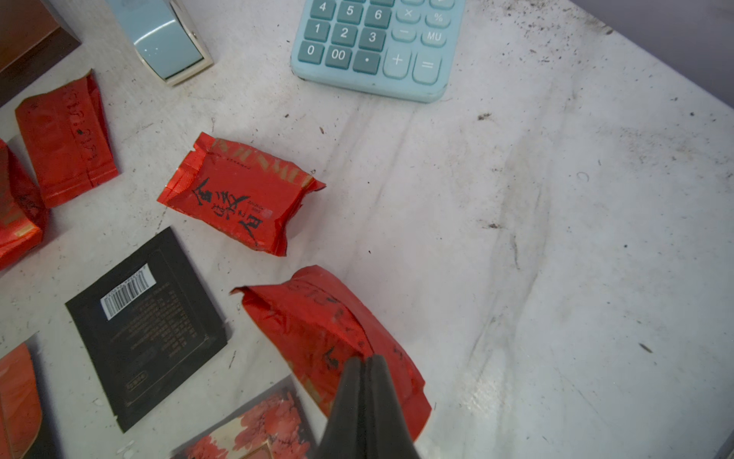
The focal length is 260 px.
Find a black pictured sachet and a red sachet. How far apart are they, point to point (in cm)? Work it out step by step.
Black pictured sachet: pixel (146, 318), depth ~ 16.5 cm
Red sachet: pixel (233, 187), depth ~ 16.1 cm
Difference across the image ~ 9.7 cm
Depth difference = 16.5 - 16.1 = 0.4 cm
Straight-line distance = sqrt(difference across the image**2 + depth difference**2) = sqrt(9.7**2 + 0.4**2) = 9.7 cm
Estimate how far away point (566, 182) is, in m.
0.170
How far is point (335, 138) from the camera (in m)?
0.190
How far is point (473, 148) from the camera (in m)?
0.180
